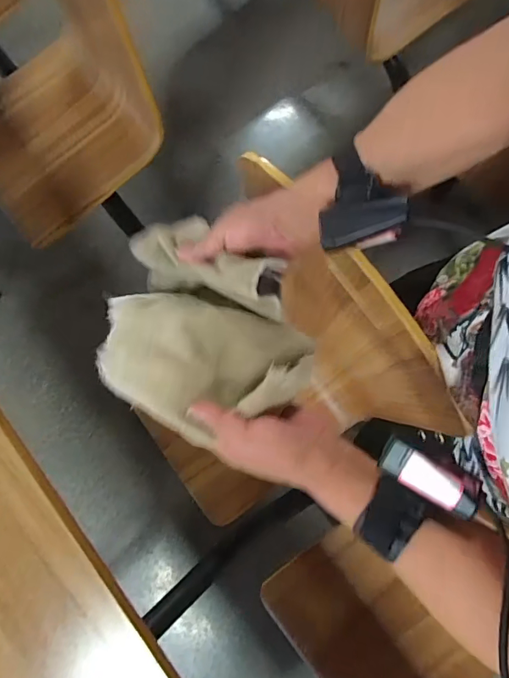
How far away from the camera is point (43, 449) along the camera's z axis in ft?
4.075

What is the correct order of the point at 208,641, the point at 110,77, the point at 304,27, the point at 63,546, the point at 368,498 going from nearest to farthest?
the point at 368,498
the point at 63,546
the point at 110,77
the point at 208,641
the point at 304,27

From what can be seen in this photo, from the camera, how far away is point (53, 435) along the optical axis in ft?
4.143

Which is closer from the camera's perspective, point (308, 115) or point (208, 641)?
point (208, 641)

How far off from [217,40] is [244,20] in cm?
10.2

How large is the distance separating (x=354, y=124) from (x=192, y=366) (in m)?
1.312

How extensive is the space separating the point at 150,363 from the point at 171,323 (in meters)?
0.042

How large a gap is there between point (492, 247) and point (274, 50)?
1.306m

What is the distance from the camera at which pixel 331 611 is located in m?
0.898

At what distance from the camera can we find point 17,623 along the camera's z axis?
0.518 m

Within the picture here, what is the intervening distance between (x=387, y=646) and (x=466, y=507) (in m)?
0.778

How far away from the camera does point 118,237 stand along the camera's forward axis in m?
1.441

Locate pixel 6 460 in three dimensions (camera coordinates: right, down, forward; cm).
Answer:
(-31.8, 15.5, 55.5)

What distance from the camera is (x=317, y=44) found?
1385mm

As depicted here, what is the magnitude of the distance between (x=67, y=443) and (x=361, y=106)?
4.746 feet

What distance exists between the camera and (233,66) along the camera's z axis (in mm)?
1418

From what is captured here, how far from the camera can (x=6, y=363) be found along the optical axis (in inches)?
50.19

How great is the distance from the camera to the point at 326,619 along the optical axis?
88.4 cm

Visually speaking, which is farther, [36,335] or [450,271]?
[36,335]

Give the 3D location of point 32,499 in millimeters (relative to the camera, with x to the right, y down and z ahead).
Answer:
(-283, 204, 552)

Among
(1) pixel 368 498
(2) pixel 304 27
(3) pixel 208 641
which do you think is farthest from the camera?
(2) pixel 304 27

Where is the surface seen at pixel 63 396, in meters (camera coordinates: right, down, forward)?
(-0.582, 0.177, 1.319)

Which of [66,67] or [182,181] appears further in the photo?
[182,181]
